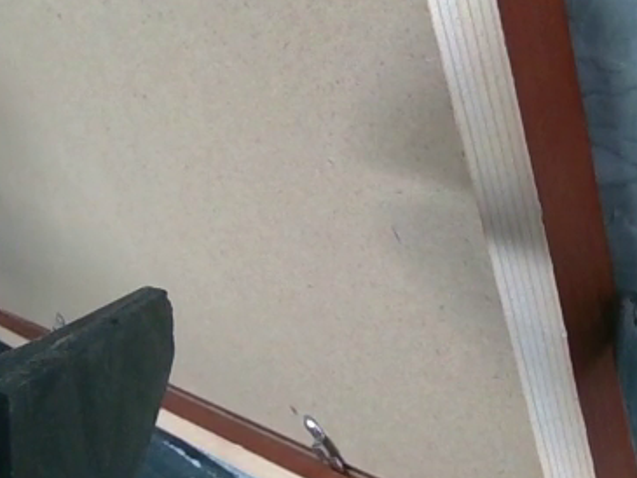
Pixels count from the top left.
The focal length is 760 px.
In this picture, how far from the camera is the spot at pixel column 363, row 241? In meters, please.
0.19 meters
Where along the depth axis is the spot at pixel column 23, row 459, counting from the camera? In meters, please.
0.10 meters
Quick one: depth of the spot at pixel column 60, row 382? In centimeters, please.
11 centimeters
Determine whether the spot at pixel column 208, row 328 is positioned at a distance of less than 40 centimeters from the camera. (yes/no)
yes
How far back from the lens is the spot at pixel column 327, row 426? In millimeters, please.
248 millimeters
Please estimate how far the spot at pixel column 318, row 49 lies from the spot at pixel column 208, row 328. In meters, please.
0.14 meters
